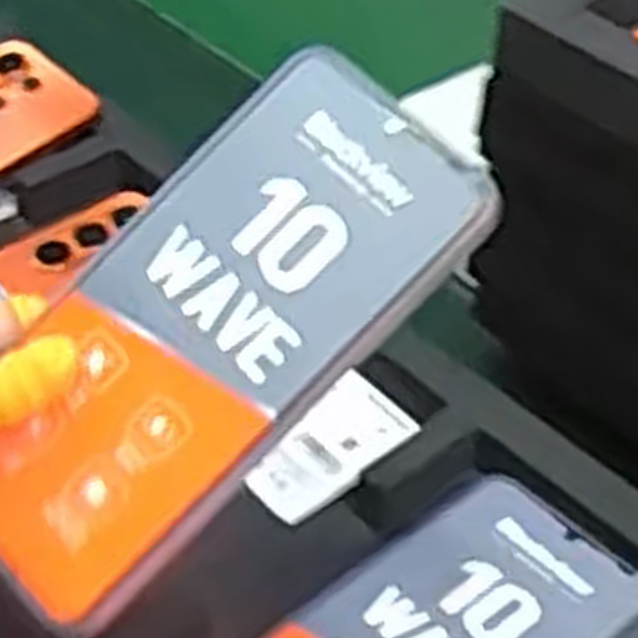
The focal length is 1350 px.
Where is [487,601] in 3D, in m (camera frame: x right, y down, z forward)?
(0.057, 0.097, 0.465)

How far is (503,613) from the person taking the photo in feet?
1.514

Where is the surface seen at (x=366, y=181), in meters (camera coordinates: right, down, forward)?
(0.013, -0.039, 0.388)

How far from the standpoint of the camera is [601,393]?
0.540 m

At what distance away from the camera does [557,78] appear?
444 mm

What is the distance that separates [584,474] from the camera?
503mm

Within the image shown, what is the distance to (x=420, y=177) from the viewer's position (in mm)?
387

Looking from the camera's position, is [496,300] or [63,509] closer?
[63,509]

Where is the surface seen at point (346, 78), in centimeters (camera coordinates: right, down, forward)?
(0.8, -6.9, 39.4)

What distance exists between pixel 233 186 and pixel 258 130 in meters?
0.018

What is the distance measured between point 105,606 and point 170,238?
107 mm

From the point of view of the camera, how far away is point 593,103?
1.431 ft

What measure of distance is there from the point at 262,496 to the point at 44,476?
0.146m

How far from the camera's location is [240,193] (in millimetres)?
394

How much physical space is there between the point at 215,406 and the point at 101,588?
59mm

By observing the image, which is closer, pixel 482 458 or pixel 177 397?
pixel 177 397

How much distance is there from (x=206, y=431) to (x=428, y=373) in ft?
0.559

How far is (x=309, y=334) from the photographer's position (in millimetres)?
377

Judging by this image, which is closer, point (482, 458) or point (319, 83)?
point (319, 83)

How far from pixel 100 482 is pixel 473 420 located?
7.27 inches

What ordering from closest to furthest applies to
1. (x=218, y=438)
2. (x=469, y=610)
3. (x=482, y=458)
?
(x=218, y=438) → (x=469, y=610) → (x=482, y=458)

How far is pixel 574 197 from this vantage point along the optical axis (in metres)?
0.473

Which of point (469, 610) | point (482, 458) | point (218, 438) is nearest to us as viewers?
point (218, 438)
